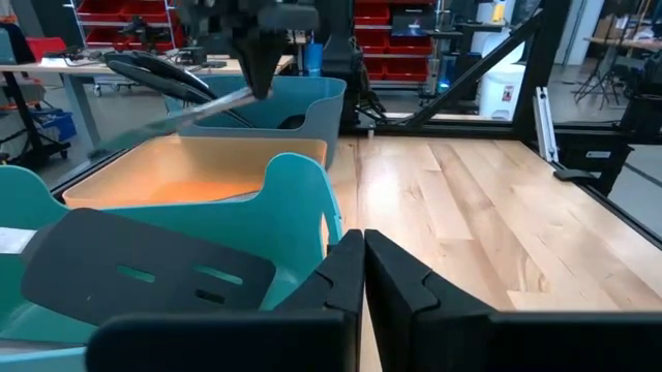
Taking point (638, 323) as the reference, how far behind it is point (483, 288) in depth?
273 millimeters

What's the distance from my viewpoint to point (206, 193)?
466 millimeters

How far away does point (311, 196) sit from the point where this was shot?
260 millimeters

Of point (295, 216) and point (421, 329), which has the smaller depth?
point (421, 329)

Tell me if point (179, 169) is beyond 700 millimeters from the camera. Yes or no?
no

